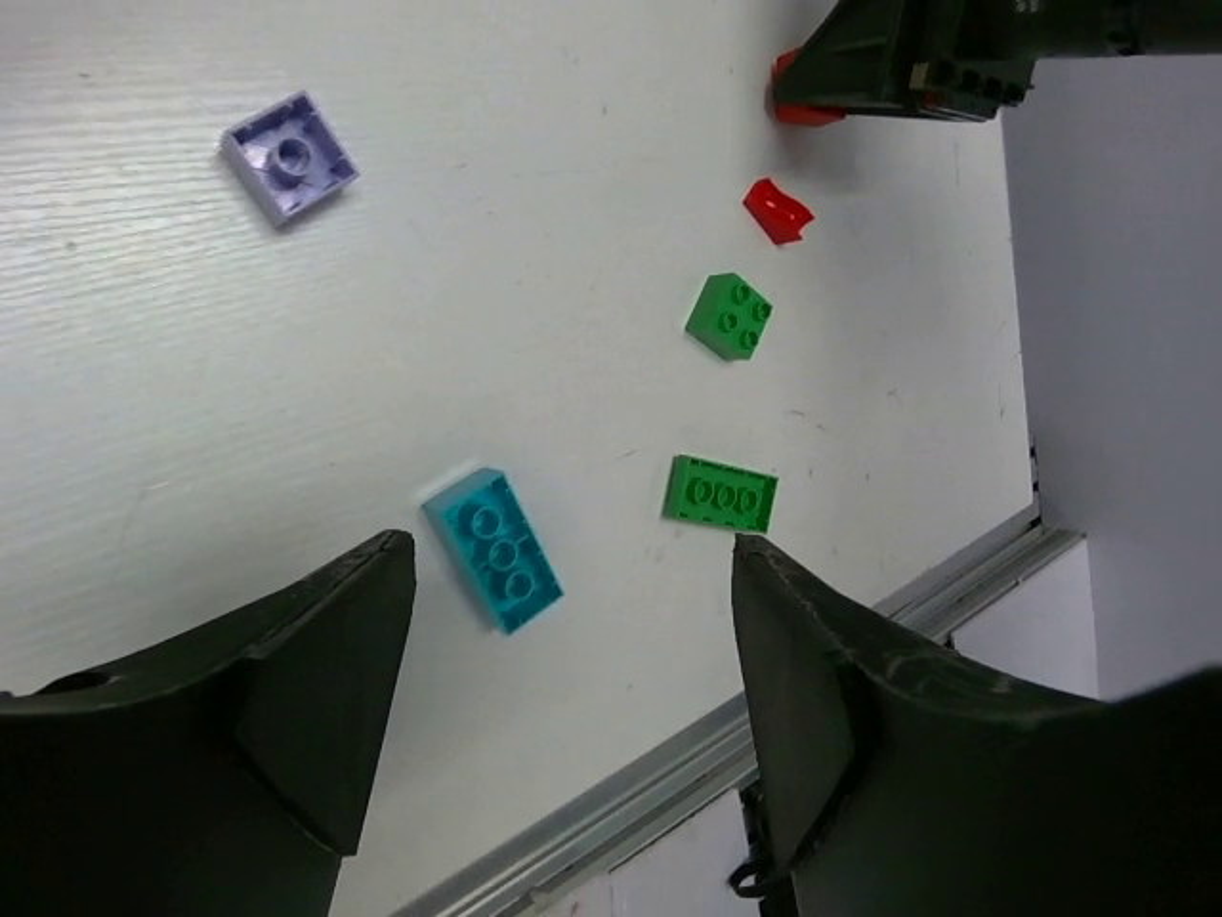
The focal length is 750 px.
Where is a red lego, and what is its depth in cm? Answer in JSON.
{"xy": [778, 214], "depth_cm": 38.8}
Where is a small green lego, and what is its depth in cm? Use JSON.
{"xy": [728, 323], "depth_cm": 36.7}
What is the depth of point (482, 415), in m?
0.324
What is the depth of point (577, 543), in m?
0.356
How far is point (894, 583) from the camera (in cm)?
49.0
